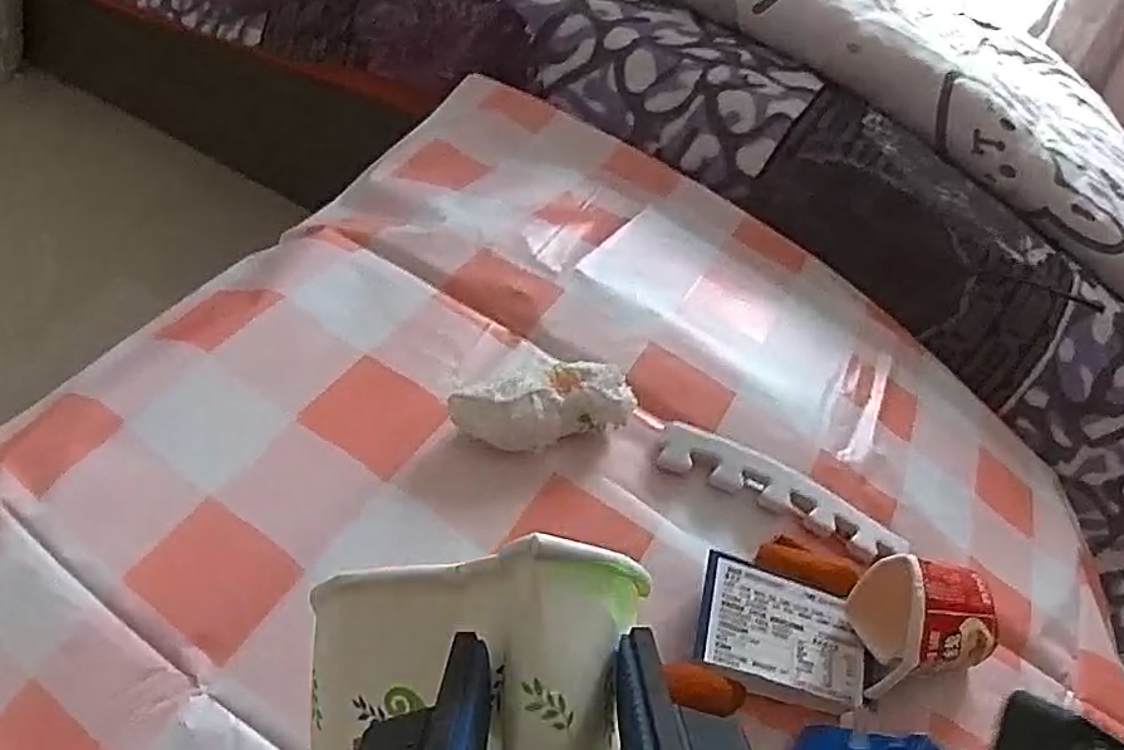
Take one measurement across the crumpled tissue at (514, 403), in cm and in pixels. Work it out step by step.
True size ≈ 8.6 cm
Edges: (453, 422), (621, 373)
Size in pixels = √((621 - 453)² + (422 - 373)²) = 175 px
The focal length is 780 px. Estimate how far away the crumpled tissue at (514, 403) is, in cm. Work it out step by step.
Depth = focal length × true size / size in pixels = 780 × 8.6 / 175 = 38.3 cm
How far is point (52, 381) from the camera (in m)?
0.656
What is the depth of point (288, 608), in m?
0.294
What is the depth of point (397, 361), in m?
0.387
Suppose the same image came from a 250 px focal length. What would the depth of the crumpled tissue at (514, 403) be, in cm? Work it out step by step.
Depth = focal length × true size / size in pixels = 250 × 8.6 / 175 = 12.3 cm
